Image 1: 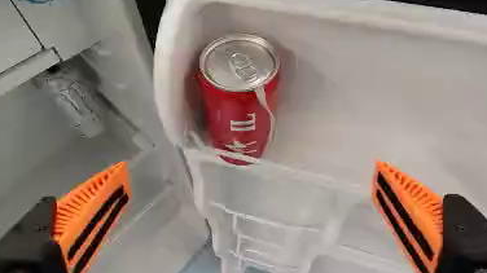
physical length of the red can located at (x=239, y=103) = 4.0 inches
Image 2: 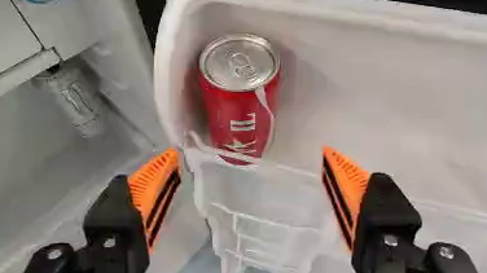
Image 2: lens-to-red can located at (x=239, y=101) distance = 7.9 inches
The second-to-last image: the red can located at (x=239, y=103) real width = 2.0 inches
